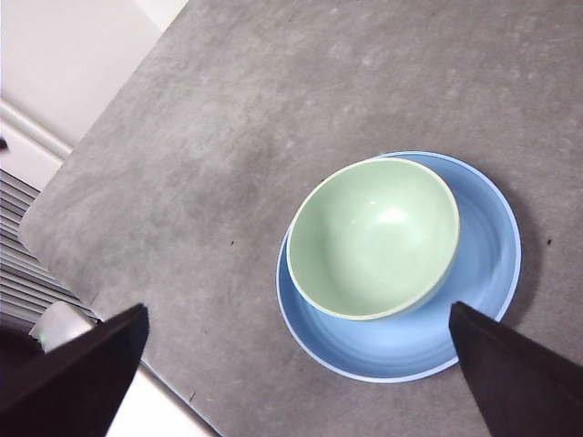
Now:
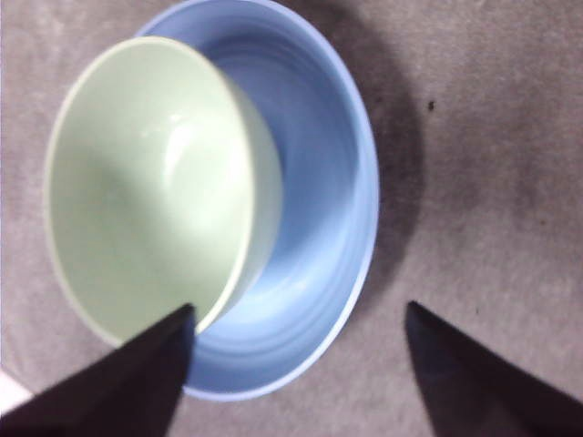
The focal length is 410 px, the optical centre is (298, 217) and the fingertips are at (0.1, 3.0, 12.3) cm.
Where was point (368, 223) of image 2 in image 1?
[504, 296]
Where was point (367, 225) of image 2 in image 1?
[503, 297]
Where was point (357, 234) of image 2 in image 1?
[490, 302]
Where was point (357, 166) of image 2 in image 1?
[498, 260]
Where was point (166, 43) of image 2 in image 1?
[412, 163]
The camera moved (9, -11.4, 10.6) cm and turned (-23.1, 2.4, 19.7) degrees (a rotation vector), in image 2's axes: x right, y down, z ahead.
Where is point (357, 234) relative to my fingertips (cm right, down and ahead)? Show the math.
In image 1: (490, 302)
Lens distortion: small
Without the rotation = (490, 302) rotated by (23.1, -2.4, -19.7) degrees = (464, 69)
Disparity in y = 69 - 234 = -165 px
Pixels from centre = 69 - 217 = -148 px
Depth = (focal length × move down - pixels from centre × move ahead) / disparity = (410 × (-11.4) - (-148) × 10.6) / (-165) = (-4674 - (-1568.8)) / (-165) = -3105.2 / (-165) = 18.8 cm
Right of the camera = (x - centre x) × depth / focal length = (357 - 298) × 18.8 / 410 = 2.7 cm
Down from the camera = (y - centre y) × depth / focal length = (234 - 217) × 18.8 / 410 = 0.8 cm
From the fingertips = (right, down, depth) - fingertips = (2.7, 0.8, 18.8) - (0.1, 3.0, 12.3) = (2.6, -2.2, 6.5) cm
If I closed now, would that point be between the fingertips? no
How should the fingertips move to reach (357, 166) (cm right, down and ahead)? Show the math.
In image 1: (498, 260)
Lens distortion: small
Without the rotation = (498, 260) rotated by (23.1, -2.4, -19.7) degrees = (465, 22)
Disparity in y = 22 - 166 = -144 px
Pixels from centre = 22 - 217 = -195 px
Depth = (focal length × move down - pixels from centre × move ahead) / disparity = (410 × (-11.4) - (-195) × 10.6) / (-144) = (-4674 - (-2067)) / (-144) = -2607 / (-144) = 18.1 cm
Right of the camera = (x - centre x) × depth / focal length = (357 - 298) × 18.1 / 410 = 2.6 cm
Down from the camera = (y - centre y) × depth / focal length = (166 - 217) × 18.1 / 410 = -2.3 cm
From the fingertips = (right, down, depth) - fingertips = (2.6, -2.3, 18.1) - (0.1, 3.0, 12.3) = (2.5, -5.3, 5.8) cm
If I closed now, would that point be between the fingertips? no
